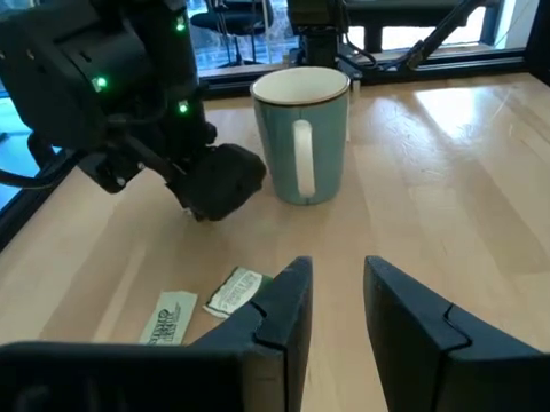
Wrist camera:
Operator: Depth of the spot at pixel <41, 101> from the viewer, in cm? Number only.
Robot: 21.6
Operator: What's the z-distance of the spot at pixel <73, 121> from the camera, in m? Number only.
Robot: 0.217
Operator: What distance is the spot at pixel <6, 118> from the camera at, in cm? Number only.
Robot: 298.2
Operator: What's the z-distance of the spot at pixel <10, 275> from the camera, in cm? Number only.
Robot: 36.7
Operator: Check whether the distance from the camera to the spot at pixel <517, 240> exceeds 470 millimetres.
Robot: no
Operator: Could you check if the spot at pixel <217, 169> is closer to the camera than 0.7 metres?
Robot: yes
